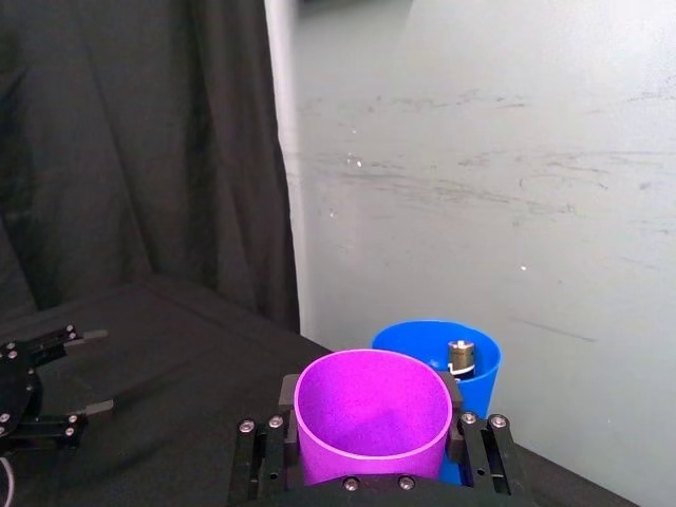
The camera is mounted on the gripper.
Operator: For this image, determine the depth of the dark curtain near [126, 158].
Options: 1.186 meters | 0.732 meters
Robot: 0.732 meters
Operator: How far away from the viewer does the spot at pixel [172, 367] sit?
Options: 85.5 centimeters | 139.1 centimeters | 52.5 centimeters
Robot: 52.5 centimeters
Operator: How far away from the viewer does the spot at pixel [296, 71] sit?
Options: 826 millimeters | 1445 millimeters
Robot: 826 millimeters
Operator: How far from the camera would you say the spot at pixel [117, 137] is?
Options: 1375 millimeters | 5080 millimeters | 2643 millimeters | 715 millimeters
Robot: 715 millimeters
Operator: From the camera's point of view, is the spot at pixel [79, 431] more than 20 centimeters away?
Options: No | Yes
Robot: Yes
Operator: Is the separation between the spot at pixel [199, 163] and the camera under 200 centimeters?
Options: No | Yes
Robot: Yes
